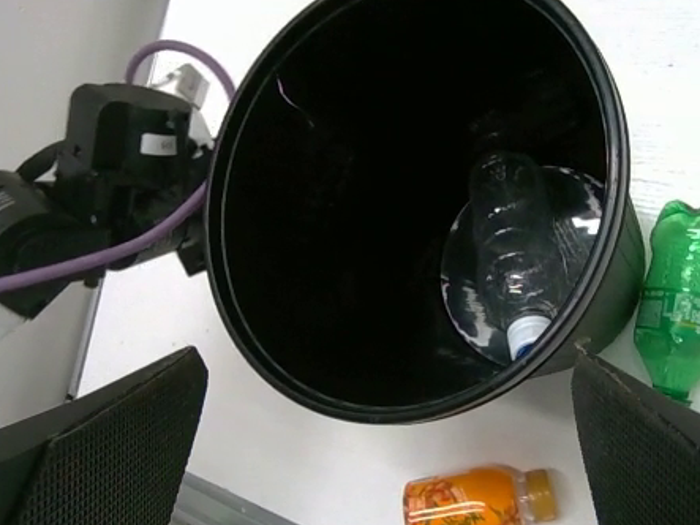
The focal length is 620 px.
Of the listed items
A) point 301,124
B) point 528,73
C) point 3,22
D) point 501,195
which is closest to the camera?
point 528,73

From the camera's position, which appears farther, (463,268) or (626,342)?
(463,268)

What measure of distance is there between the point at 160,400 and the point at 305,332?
257 millimetres

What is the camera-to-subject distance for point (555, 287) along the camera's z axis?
41.7 centimetres

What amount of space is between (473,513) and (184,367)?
1.265ft

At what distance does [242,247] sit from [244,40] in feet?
1.558

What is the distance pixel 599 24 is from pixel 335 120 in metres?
0.280

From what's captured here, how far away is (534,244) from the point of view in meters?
0.437

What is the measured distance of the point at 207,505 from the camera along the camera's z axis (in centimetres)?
70.0

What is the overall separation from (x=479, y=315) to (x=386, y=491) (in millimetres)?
192

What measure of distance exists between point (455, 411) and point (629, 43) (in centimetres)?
40.1

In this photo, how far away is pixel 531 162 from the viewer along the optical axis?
480 millimetres

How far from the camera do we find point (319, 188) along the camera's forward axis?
436mm

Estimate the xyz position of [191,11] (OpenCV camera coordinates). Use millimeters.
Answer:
(-203, -325, 840)

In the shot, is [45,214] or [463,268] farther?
[463,268]

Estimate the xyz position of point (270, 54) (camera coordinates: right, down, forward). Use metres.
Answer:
(-0.044, -0.119, 0.365)

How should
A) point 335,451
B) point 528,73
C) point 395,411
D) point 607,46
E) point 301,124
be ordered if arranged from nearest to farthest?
1. point 395,411
2. point 528,73
3. point 301,124
4. point 607,46
5. point 335,451

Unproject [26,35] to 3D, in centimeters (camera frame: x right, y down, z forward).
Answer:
(-39.4, -27.6, 80.6)

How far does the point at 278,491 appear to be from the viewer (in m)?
0.645

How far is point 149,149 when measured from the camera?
0.414 m

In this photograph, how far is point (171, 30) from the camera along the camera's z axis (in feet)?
2.817

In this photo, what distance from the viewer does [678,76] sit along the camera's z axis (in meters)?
0.486
